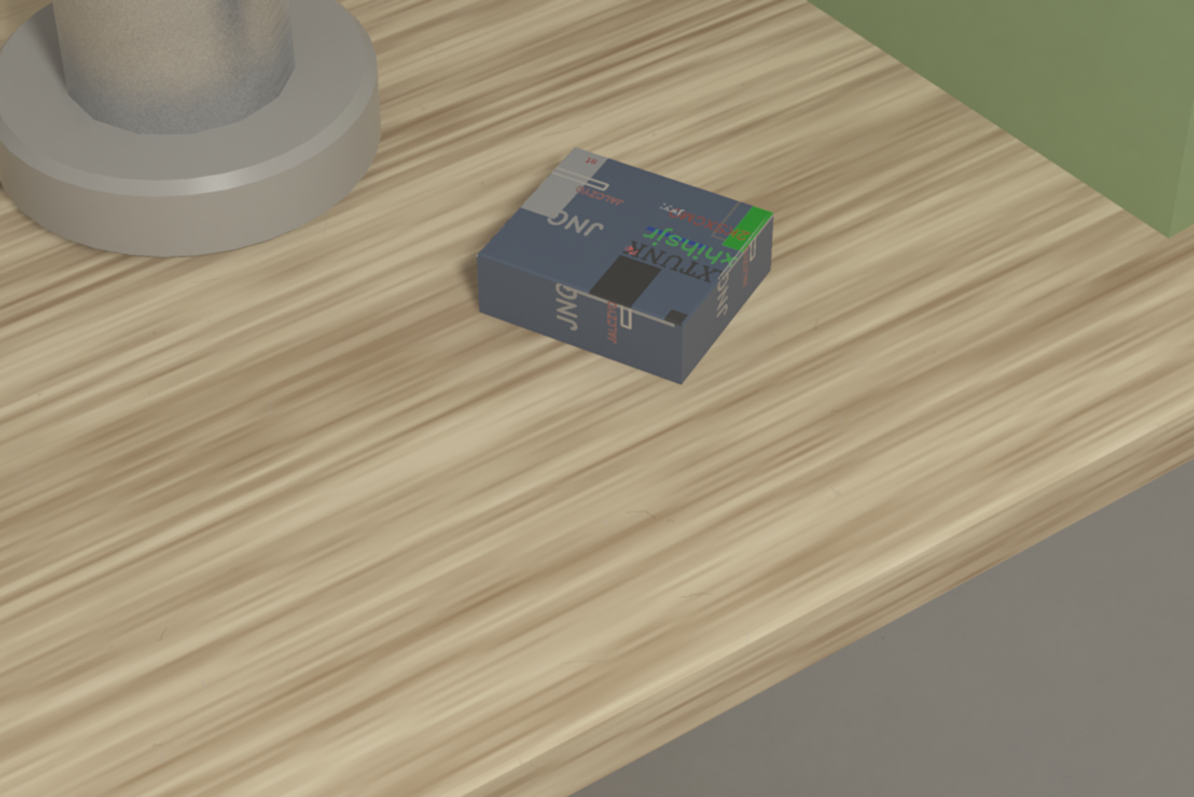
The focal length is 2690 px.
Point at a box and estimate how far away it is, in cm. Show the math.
Location: (626, 264)
Edges: (509, 220), (743, 304)
Size in the image = √((743 - 509)² + (304 - 220)²) = 249 px
Actual size ≈ 8.6 cm
Depth = focal length · actual size / size in the image = 2690 · 8.6 / 249 = 92.9 cm
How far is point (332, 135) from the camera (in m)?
0.961
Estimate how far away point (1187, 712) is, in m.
1.848
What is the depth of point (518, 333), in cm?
93.1
